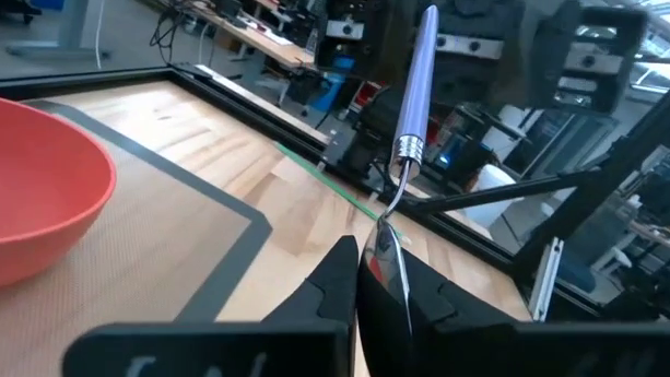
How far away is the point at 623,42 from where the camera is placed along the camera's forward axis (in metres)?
0.19

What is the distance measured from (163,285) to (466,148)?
372.2cm

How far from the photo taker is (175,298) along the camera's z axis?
0.27 metres

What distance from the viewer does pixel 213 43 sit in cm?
339.7

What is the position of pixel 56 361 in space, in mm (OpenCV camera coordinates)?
(-161, 100, 201)

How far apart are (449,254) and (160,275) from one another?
474 mm

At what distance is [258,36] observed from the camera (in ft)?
6.15

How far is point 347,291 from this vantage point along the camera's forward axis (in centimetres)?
7.0

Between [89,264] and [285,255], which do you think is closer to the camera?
[89,264]

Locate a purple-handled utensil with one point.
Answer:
(412, 108)

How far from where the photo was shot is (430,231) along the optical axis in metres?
0.65

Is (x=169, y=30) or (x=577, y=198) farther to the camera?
(x=169, y=30)

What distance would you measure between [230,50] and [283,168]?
3460 millimetres

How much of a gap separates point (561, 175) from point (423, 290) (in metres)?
0.63

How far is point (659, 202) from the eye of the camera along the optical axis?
3652 mm

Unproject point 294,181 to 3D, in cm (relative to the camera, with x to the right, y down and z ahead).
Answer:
(-6.2, -1.0, 54.2)

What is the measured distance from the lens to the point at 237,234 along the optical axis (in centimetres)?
37.3

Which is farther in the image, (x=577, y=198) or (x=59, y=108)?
(x=577, y=198)
